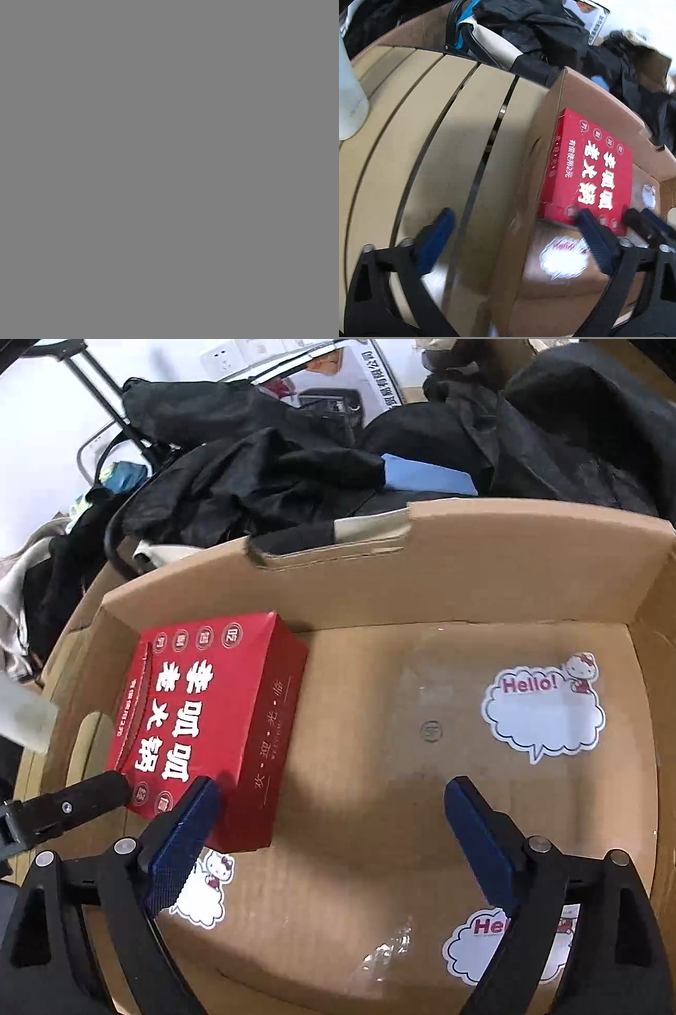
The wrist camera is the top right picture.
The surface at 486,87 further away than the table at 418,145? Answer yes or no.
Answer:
yes
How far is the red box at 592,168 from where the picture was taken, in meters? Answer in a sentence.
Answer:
Seen from the camera, the red box at 592,168 lies at a depth of 0.125 m.
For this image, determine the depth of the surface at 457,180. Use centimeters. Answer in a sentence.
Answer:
The surface at 457,180 is at a depth of 13.3 cm.
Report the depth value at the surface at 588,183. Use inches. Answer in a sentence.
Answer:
The distance between the lens and the surface at 588,183 is 4.7 in.
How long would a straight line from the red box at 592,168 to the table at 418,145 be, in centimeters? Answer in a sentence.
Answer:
The vector from the red box at 592,168 to the table at 418,145 has a length of 15.8 cm.
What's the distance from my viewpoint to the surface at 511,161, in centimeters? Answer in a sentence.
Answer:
Measured from the camera, the surface at 511,161 is 15.2 cm away.
